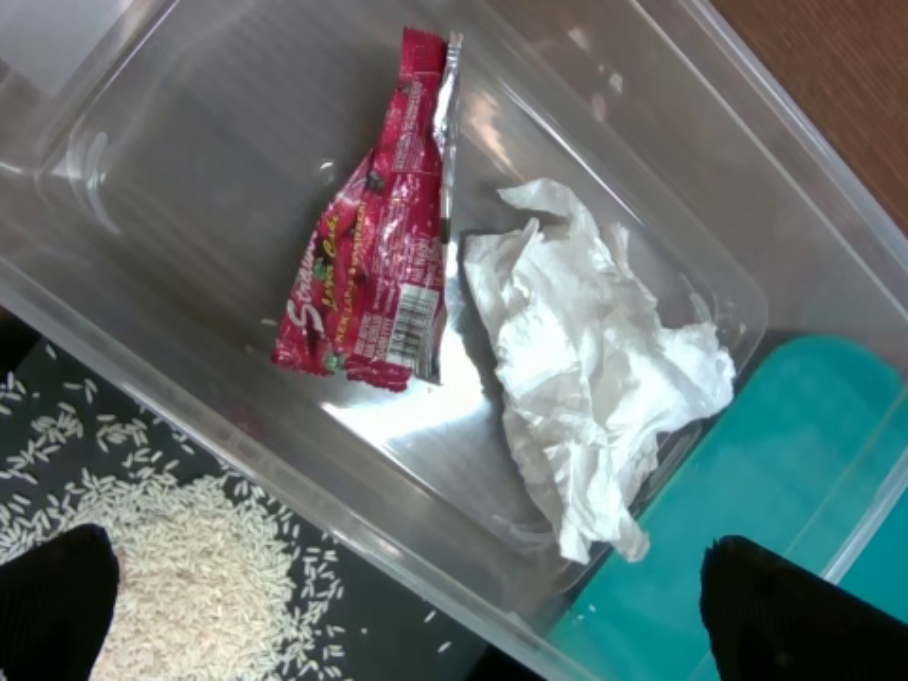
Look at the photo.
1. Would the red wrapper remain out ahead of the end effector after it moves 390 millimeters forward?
No.
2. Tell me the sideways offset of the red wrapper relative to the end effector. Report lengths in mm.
22 millimeters left.
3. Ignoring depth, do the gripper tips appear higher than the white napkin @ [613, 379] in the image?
No.
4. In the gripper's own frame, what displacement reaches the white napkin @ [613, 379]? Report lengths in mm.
82 millimeters right, 54 millimeters down, 152 millimeters forward.
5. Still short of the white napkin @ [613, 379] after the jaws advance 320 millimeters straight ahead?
No.
